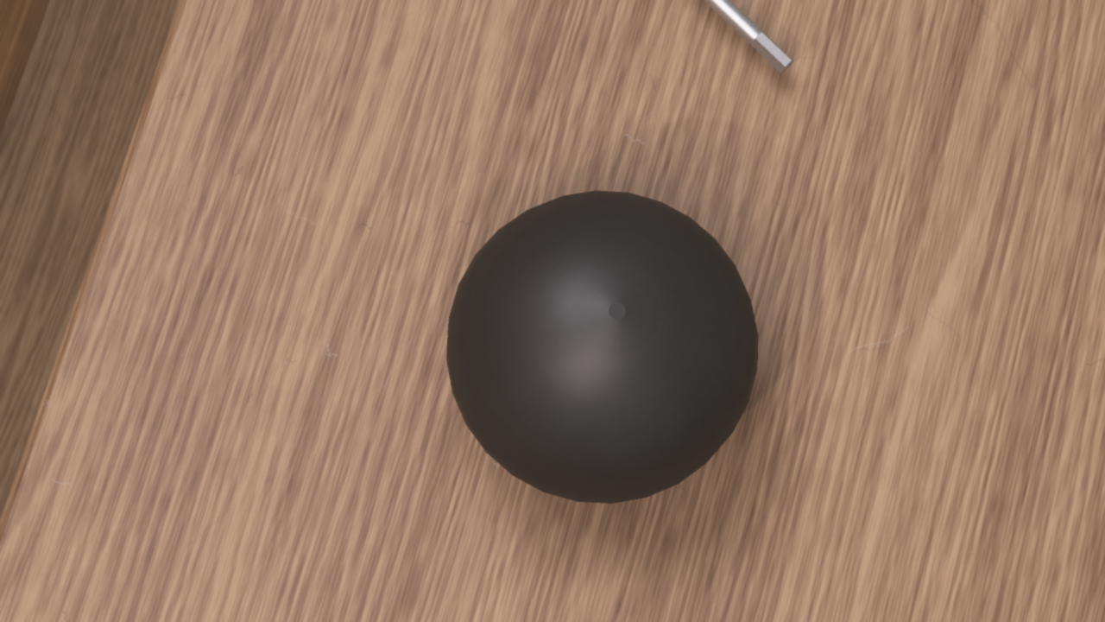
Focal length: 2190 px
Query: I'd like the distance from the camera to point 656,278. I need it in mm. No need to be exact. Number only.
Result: 441
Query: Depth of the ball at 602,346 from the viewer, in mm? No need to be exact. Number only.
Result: 436
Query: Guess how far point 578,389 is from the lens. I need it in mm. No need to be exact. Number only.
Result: 437
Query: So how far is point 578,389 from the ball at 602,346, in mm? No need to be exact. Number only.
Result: 10
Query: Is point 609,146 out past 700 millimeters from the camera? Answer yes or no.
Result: No.
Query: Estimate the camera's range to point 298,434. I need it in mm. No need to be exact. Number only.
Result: 494
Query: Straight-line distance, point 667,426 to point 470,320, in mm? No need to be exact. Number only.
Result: 46
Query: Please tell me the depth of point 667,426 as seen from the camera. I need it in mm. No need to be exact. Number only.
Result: 443
